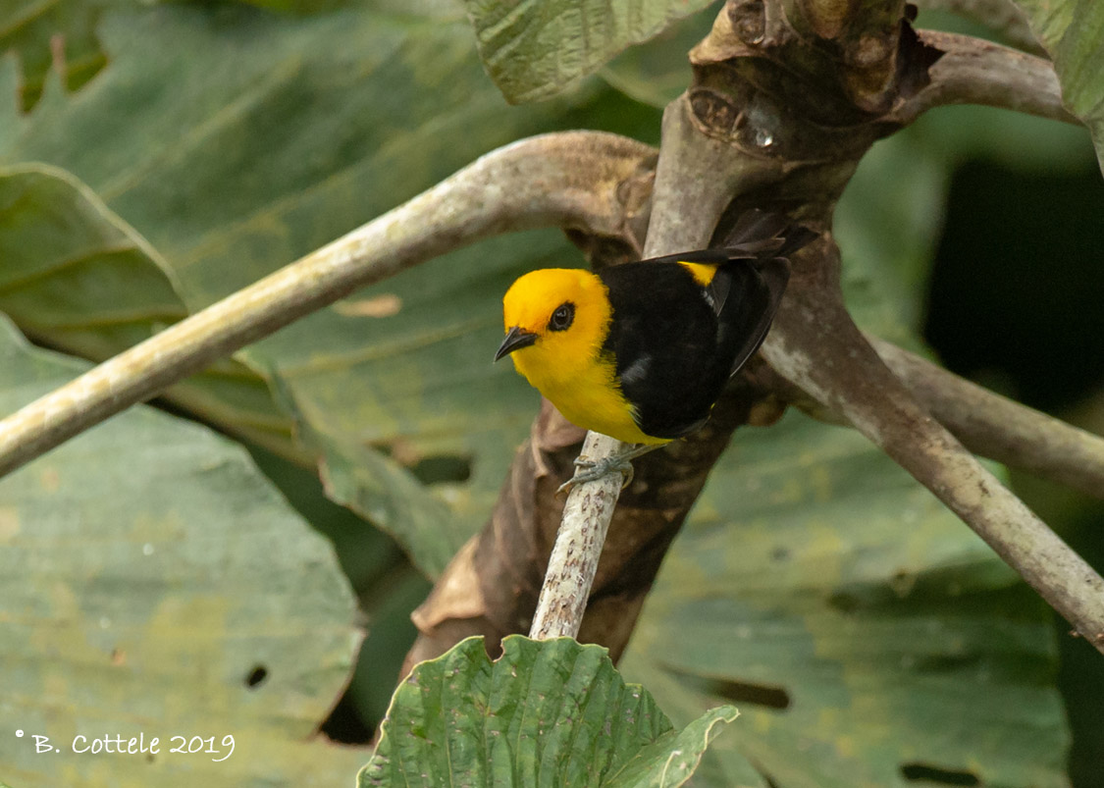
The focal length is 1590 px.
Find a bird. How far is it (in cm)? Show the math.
Location: (650, 334)
Edges: (535, 387), (814, 236)
Apparent size = √((814 - 535)² + (387 - 236)²) = 317 px
Real size ≈ 10.4 cm
Depth = focal length · real size / apparent size = 1590 · 10.4 / 317 = 52.2 cm
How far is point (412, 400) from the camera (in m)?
0.741
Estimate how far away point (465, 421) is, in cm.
73.9
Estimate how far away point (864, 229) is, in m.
0.758
